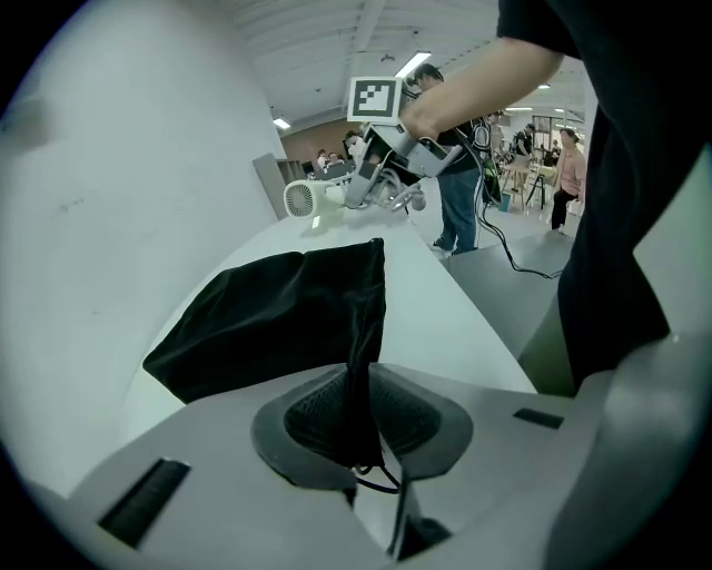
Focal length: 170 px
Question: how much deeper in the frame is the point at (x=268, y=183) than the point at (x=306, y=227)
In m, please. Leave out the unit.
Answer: 0.497

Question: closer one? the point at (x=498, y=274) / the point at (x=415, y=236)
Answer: point at (x=415, y=236)

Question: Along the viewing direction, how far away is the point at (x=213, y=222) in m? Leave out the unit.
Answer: 0.463

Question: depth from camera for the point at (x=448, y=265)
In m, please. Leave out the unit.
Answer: 1.211

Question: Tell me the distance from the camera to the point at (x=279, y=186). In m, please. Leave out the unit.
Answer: 0.919

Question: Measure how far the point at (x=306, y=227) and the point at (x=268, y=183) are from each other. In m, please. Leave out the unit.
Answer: 0.811

